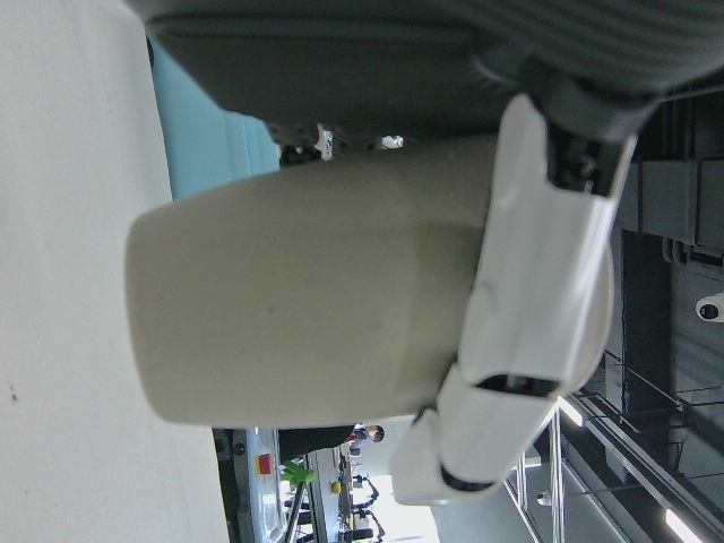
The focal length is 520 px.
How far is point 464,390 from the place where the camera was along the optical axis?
0.112 meters

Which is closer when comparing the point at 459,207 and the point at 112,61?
the point at 459,207

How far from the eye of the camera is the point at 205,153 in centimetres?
56.8

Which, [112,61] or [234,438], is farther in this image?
[234,438]

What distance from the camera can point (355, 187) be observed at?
5.17 inches

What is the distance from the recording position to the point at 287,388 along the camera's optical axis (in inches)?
4.97

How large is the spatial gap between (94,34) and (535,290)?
18.07 inches

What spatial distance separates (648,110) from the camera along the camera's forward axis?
0.088 m

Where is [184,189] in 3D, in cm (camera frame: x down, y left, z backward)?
(-8.7, 19.6, -57.4)

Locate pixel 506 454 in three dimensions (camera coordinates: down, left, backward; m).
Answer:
(0.042, -0.032, -0.119)

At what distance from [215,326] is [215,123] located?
0.486 m

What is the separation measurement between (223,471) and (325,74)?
0.758 m

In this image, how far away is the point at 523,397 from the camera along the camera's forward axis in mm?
106

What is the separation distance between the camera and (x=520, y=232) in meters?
0.093

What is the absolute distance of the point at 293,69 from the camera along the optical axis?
4.26 inches

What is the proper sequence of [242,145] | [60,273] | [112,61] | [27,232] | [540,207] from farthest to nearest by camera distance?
[242,145] > [112,61] > [60,273] > [27,232] > [540,207]

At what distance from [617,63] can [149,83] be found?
0.555 metres

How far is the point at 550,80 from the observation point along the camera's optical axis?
8.7 centimetres

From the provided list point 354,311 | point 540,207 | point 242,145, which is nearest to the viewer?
point 540,207

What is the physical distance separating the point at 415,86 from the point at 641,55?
4.4cm

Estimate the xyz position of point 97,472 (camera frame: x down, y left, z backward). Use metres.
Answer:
(0.140, 0.183, -0.359)

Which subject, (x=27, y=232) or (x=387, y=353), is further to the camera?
(x=27, y=232)

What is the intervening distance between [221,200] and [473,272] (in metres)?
0.068
